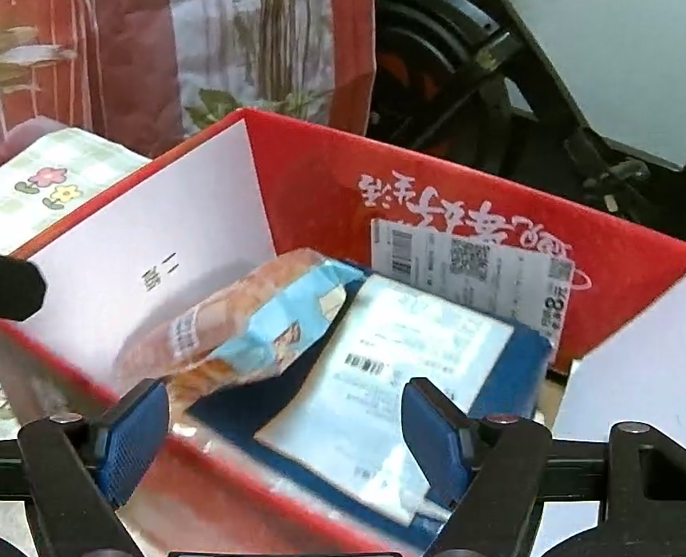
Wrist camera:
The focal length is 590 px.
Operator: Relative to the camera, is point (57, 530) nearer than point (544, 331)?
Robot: yes
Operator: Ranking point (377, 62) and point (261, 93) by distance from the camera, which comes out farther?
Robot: Point (377, 62), it's more distant.
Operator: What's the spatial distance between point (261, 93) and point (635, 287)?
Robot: My estimate is 66.8 cm.
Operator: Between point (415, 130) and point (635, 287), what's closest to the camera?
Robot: Point (635, 287).
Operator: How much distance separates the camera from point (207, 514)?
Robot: That's 20.1 cm.
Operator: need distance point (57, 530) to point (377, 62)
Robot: The distance is about 113.3 cm.
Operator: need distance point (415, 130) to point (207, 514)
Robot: roughly 99.5 cm
